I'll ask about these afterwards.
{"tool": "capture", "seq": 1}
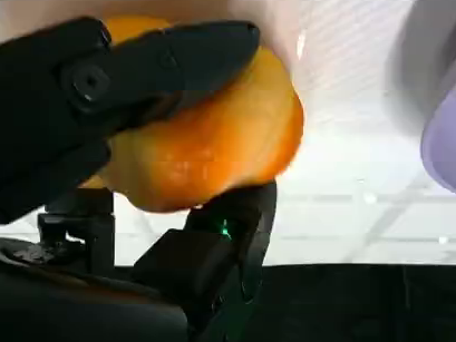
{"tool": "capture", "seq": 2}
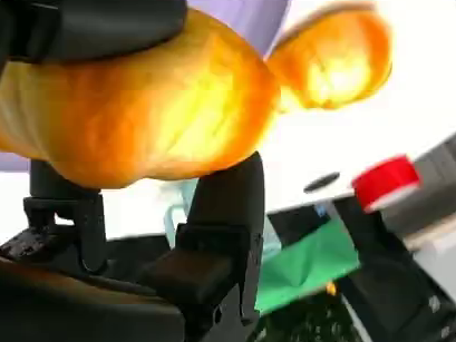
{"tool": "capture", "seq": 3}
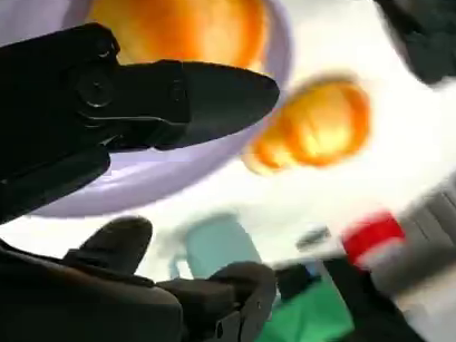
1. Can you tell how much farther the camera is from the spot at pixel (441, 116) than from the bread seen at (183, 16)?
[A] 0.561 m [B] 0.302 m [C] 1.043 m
B
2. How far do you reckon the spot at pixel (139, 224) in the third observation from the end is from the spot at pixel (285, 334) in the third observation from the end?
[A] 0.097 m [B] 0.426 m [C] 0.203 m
B
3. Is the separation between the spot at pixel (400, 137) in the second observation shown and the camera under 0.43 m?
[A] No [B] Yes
A
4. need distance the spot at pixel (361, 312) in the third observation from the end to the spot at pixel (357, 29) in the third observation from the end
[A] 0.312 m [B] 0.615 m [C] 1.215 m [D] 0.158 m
B
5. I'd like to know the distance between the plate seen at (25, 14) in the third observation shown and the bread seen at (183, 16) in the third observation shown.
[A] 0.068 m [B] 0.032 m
A
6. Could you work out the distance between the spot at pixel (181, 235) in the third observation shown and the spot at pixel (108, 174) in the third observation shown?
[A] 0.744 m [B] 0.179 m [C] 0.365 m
B
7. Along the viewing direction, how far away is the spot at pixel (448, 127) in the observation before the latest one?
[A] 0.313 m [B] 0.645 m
B
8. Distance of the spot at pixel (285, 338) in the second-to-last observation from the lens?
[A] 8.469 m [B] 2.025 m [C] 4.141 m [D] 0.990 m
C
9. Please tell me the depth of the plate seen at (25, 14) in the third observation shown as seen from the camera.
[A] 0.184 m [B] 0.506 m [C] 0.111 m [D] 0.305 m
A
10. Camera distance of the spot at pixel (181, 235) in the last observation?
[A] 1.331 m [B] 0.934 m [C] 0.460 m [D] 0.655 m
C
